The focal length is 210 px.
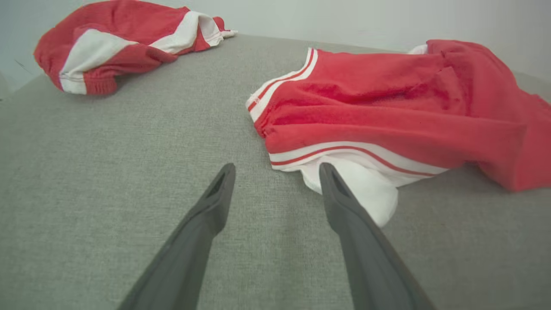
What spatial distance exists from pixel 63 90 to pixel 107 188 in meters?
0.130

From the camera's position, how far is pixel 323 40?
0.587m

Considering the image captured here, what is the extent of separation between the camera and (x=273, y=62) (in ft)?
0.979

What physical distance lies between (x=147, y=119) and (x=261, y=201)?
0.458ft

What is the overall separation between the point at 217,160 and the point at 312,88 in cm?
10.7

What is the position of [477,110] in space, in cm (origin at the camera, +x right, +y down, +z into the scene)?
(18.3, -4.9, 18.3)

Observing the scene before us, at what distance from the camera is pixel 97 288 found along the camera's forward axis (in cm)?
12.0

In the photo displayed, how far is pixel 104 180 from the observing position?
15.9 cm

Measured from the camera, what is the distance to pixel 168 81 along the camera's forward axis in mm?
242

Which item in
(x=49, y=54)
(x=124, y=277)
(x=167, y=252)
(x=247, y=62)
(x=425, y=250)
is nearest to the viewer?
(x=167, y=252)

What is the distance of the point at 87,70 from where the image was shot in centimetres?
19.5

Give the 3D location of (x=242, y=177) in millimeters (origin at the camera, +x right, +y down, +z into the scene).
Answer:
(-27, 11, 170)

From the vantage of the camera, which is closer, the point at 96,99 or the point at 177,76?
the point at 96,99

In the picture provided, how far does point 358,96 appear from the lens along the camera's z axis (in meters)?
0.210

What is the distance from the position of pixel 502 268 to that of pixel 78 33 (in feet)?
1.427

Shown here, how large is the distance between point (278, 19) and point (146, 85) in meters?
0.462

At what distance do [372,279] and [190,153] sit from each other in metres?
0.163

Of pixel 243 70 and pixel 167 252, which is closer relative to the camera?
pixel 167 252

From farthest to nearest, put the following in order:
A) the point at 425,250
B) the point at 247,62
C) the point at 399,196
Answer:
the point at 247,62 > the point at 399,196 > the point at 425,250

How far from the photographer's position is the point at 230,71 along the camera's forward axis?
0.878 feet

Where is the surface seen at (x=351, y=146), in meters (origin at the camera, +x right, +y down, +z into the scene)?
(0.056, -0.013, 0.155)

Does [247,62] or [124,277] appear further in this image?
[247,62]

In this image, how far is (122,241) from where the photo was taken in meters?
0.137
